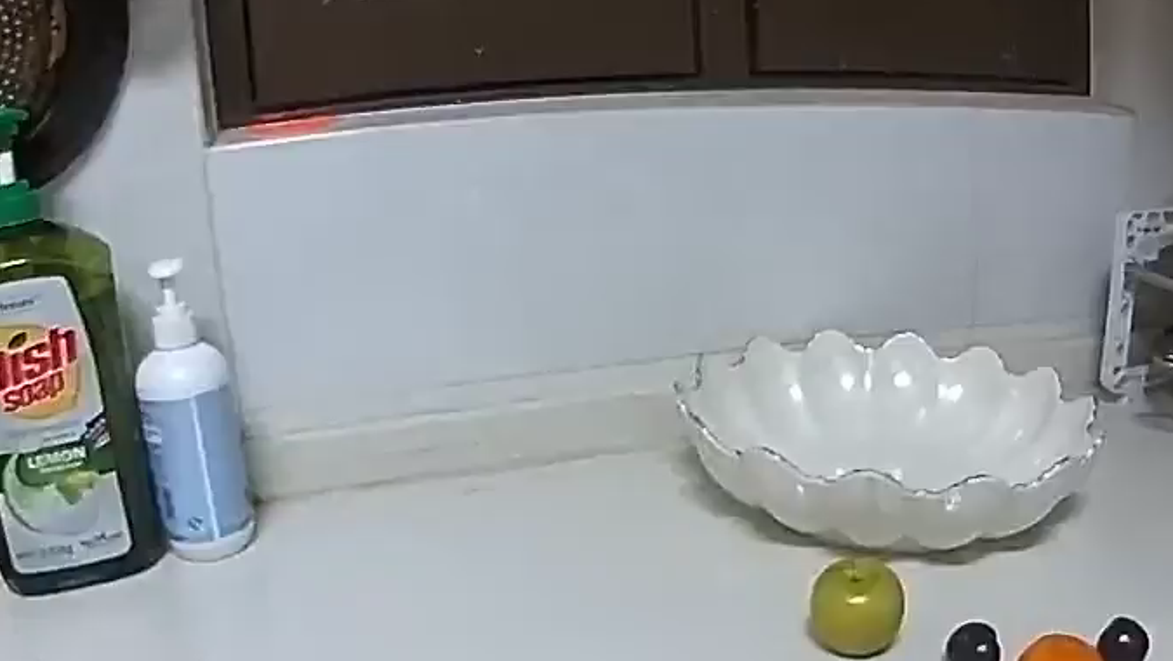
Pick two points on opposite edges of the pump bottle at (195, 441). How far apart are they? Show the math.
Real size ≈ 18.9 cm
Endpoints: (162, 261), (217, 558)
Size in the image = √((217 - 162)² + (558 - 261)²) = 302 px
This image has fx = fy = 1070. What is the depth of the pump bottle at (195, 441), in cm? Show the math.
Distance = focal length · real size / size in the image = 1070 · 18.9 / 302 = 67.0 cm
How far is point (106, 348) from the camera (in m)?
0.60
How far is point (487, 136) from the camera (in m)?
0.70
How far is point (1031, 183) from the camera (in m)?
0.80
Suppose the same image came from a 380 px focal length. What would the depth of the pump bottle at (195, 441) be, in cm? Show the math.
Distance = focal length · real size / size in the image = 380 · 18.9 / 302 = 23.8 cm
